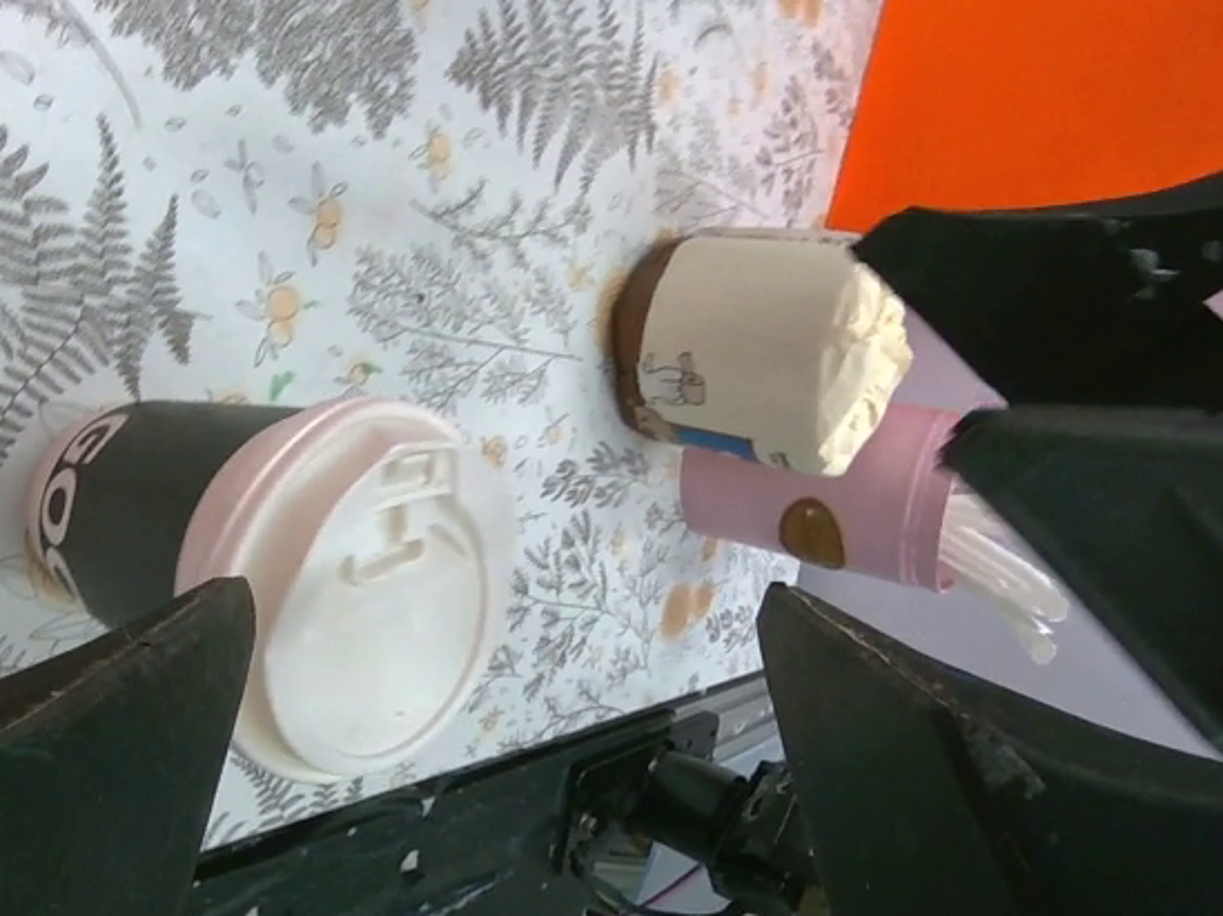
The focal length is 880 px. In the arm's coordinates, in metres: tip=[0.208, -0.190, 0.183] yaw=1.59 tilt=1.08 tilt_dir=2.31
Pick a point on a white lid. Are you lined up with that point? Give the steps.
White lid: pixel (386, 618)
Spot straight below the gripper: (335, 556)
Gap right in the picture ~ 0.017 m
Gap up in the picture ~ -0.019 m
Picture right, in the arm's axes = (cos(yaw), sin(yaw)) = (cos(1.59), sin(1.59)) = (-0.019, 1.000)
Picture up, in the arm's axes = (-sin(yaw), cos(yaw)) = (-1.000, -0.019)
Move = gap right * picture right + gap up * picture up = 0.017 * (-0.019, 1.000) + (-0.019) * (-1.000, -0.019) = (0.019, 0.017) m
Target = tip + move = (0.208, -0.190) + (0.019, 0.017) = (0.227, -0.173) m
Length of the move = sqrt(0.019**2 + 0.017**2) = 0.025 m
Lined up (within 0.02 m)? 0.025 >= 0.02, so no
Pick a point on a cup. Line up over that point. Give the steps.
Cup: pixel (872, 522)
Spot straight below the gripper: (335, 556)
Gap right in the picture ~ 0.381 m
Gap up in the picture ~ -0.081 m (measured parallel to the ground, though from here the point appears above the landing spot)
Picture right, in the arm's axes = (cos(yaw), sin(yaw)) = (cos(1.59), sin(1.59)) = (-0.019, 1.000)
Picture up, in the arm's axes = (-sin(yaw), cos(yaw)) = (-1.000, -0.019)
Move = gap right * picture right + gap up * picture up = 0.381 * (-0.019, 1.000) + (-0.081) * (-1.000, -0.019) = (0.074, 0.383) m
Target = tip + move = (0.208, -0.190) + (0.074, 0.383) = (0.282, 0.193) m
Length of the move = sqrt(0.074**2 + 0.383**2) = 0.390 m
Lined up to begin with (within 0.02 m)? 0.390 >= 0.02, so no
